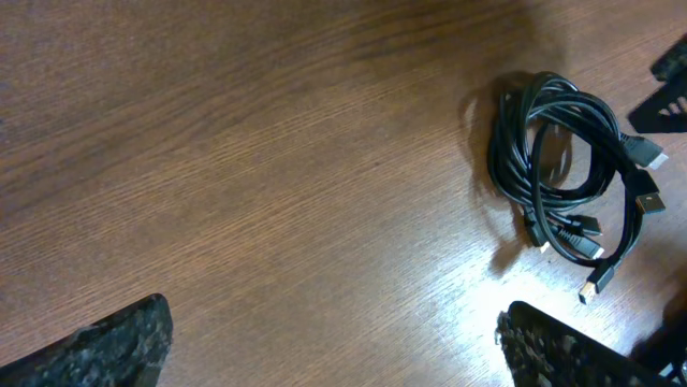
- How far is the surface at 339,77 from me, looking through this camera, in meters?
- 0.245 m
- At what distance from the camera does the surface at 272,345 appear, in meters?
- 0.223 m
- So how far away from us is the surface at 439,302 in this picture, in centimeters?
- 25.7 cm
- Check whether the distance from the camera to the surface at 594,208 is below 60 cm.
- yes
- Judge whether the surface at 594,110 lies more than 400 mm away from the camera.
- no
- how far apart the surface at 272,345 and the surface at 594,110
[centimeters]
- 29.8 cm
